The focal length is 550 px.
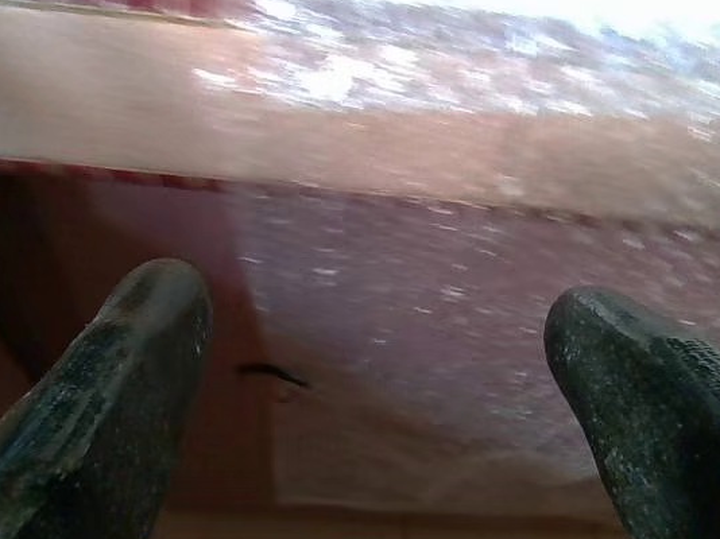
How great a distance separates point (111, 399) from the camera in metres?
0.062

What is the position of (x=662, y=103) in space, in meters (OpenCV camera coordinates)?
(0.096, -0.053, 0.174)

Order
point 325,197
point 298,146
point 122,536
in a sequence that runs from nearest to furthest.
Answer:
point 122,536
point 298,146
point 325,197

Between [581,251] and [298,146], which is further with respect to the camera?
[581,251]

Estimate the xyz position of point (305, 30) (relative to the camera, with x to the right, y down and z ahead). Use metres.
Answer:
(-0.017, -0.076, 0.170)

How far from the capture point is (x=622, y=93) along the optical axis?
0.173 m

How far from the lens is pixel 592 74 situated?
0.171m

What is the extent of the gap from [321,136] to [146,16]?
69 millimetres

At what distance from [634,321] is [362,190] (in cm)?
14.6

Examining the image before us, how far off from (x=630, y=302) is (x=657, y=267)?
179mm

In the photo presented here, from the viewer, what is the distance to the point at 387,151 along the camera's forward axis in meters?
0.196

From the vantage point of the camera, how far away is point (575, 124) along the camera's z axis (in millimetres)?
179

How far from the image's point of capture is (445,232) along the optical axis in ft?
0.787

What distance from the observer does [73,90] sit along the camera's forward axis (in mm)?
195

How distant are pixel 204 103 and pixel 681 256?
20.6 centimetres

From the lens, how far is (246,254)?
264mm

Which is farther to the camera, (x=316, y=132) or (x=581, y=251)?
(x=581, y=251)
